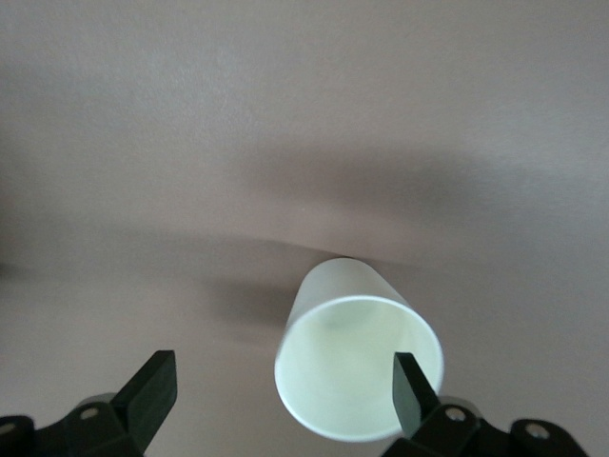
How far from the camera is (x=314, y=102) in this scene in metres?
0.217

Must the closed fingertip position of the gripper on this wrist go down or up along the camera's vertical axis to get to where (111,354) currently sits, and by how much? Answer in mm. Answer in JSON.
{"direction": "down", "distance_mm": 24}

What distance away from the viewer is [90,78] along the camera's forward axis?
0.213 metres

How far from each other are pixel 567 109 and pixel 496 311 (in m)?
0.136

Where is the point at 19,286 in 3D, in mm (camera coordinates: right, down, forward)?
(-194, 36, 246)

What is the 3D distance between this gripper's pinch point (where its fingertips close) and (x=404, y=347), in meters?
0.073

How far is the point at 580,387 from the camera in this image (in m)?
0.271

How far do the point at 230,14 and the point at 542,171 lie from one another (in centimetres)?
20.9

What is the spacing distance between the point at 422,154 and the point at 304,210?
80 mm

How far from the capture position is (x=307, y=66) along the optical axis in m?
0.212

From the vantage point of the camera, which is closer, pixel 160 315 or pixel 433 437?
pixel 433 437

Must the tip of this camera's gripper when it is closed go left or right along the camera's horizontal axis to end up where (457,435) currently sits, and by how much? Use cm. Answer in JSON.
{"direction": "right", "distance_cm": 5.0}

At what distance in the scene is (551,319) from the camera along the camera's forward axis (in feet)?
0.841

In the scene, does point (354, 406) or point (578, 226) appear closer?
point (354, 406)

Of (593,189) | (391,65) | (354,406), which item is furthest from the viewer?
(593,189)

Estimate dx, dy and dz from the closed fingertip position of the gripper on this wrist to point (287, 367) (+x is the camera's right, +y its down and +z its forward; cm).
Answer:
(0.1, 0.4, 1.6)

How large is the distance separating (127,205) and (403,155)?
175 mm

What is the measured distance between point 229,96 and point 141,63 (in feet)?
0.175

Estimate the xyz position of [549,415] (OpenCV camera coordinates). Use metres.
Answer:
(0.184, 0.139, 0.277)

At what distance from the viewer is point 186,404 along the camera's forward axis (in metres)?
0.272

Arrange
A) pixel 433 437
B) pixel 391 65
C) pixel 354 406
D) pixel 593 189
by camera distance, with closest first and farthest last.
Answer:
1. pixel 433 437
2. pixel 354 406
3. pixel 391 65
4. pixel 593 189

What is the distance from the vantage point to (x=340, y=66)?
8.35 inches

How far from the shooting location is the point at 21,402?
270mm

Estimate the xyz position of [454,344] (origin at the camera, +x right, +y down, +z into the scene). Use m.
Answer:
(0.104, 0.079, 0.261)

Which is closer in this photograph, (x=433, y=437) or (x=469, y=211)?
(x=433, y=437)

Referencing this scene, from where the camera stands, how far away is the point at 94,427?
101 mm

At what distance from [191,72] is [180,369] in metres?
0.199
